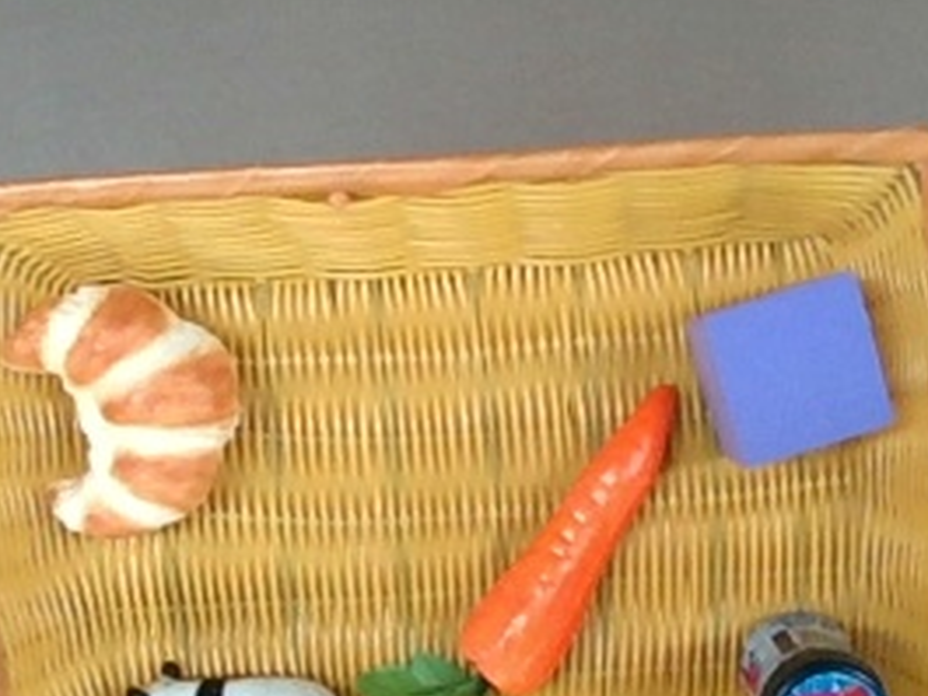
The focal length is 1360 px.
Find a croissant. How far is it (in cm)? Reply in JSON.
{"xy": [148, 379], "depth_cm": 52.2}
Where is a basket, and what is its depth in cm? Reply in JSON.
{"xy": [446, 327], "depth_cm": 56.9}
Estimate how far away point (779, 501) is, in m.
0.578
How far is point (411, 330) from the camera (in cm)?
56.9
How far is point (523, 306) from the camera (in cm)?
56.9
